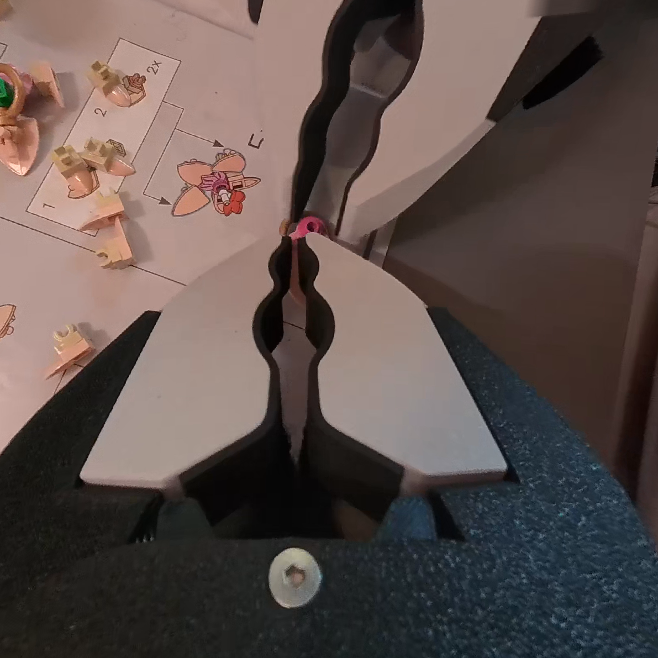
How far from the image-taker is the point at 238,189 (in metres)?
0.154

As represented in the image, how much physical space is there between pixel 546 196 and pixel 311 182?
4.04 inches

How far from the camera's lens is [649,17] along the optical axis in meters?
0.200

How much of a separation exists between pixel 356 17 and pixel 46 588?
12.9cm

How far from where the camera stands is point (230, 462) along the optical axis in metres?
0.070

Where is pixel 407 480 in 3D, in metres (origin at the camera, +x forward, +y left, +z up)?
(0.068, -0.011, -0.021)

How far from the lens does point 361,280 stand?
0.104 meters

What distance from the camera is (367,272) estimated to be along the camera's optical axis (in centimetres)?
10.7

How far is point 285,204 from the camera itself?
0.135m

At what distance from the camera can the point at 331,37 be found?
0.103 metres

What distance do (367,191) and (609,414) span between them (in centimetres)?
12.4

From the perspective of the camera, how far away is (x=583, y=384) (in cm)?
17.4

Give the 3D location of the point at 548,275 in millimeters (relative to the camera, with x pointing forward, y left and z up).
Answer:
(176, -83, 22)

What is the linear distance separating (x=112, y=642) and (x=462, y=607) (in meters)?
0.036

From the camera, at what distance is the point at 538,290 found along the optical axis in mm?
174

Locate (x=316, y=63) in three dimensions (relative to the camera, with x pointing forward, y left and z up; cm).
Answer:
(10.7, 0.3, 7.0)
